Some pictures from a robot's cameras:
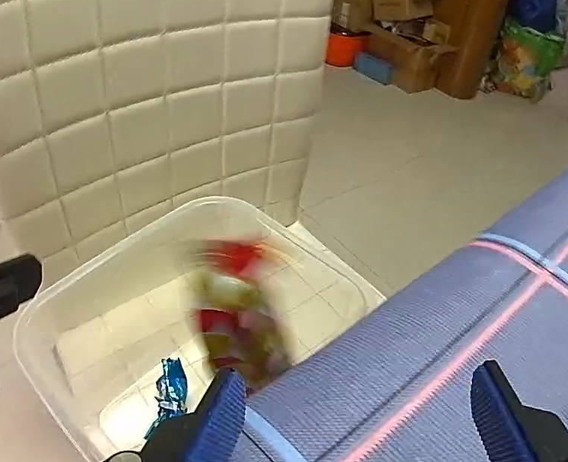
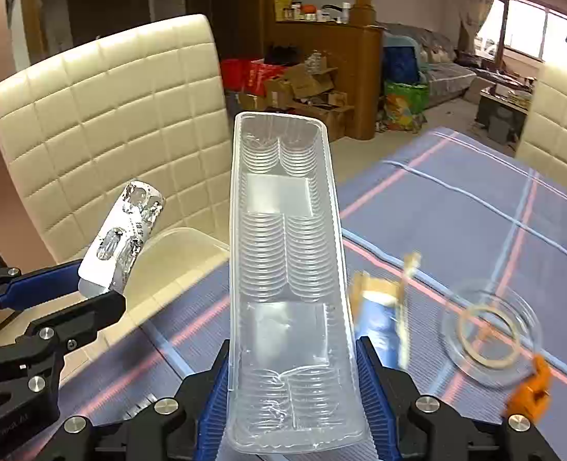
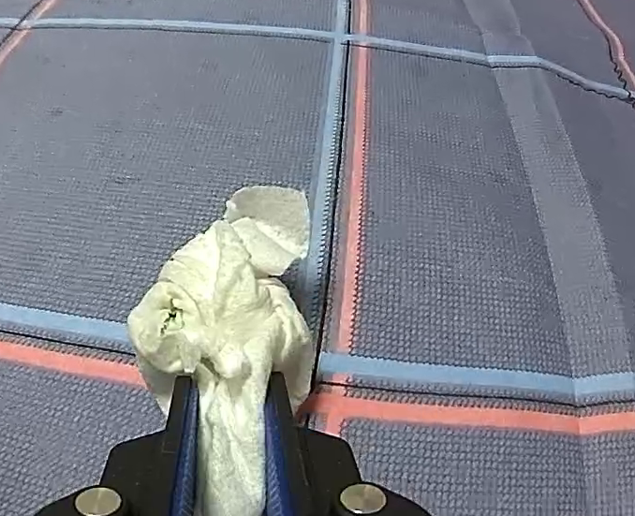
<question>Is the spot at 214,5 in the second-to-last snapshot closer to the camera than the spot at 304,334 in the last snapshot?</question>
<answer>No</answer>
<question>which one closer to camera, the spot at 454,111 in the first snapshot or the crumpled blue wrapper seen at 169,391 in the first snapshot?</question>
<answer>The crumpled blue wrapper seen at 169,391 in the first snapshot</answer>
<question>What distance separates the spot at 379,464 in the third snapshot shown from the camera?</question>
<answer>5 inches</answer>
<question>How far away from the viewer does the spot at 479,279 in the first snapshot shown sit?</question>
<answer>8 inches</answer>
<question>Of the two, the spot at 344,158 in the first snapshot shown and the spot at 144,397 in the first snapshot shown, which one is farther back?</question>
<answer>The spot at 344,158 in the first snapshot shown</answer>
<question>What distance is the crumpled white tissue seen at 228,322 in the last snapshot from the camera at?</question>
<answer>5 inches</answer>
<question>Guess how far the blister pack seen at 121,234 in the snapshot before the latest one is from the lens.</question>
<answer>6 inches</answer>
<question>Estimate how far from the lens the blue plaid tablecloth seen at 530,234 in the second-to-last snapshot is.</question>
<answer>11 inches</answer>
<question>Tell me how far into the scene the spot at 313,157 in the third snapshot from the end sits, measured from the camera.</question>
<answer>64 inches</answer>
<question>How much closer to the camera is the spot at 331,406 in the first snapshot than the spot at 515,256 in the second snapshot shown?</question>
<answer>3 inches</answer>
